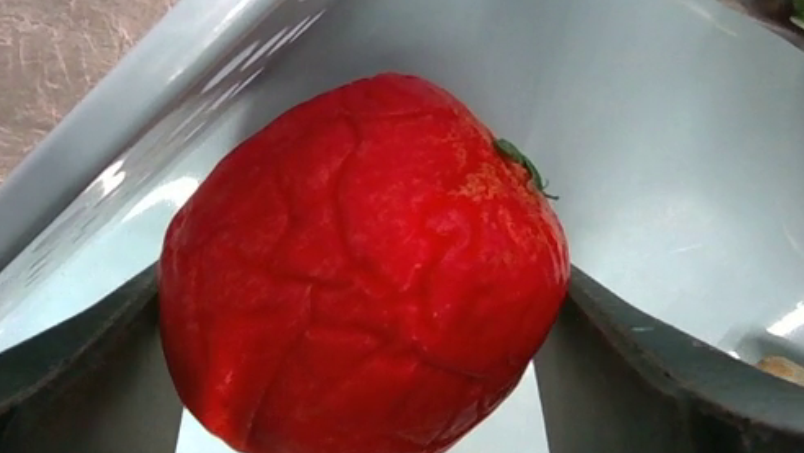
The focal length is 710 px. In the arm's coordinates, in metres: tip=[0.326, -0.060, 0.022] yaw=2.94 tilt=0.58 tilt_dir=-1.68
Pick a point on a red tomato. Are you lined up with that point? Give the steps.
Red tomato: at (363, 278)
Spot straight below the gripper: (365, 269)
Gap right in the image ≈ 0.004 m
Gap up in the image ≈ 0.022 m
Image right, in the arm's axes = (cos(yaw), sin(yaw)) = (cos(2.94), sin(2.94)) = (-0.980, 0.200)
Image up, in the arm's axes = (-sin(yaw), cos(yaw)) = (-0.200, -0.980)
Move = gap right · image right + gap up · image up = 0.004 · (-0.980, 0.200) + 0.022 · (-0.200, -0.980) = (-0.008, -0.021) m
Goal = tip + move = (0.326, -0.060) + (-0.008, -0.021) = (0.318, -0.081) m
Distance to move = √((-0.008)² + (-0.021)²) = 0.022 m
Lined up (within 0.02 m)? 0.022 ≥ 0.02, so no
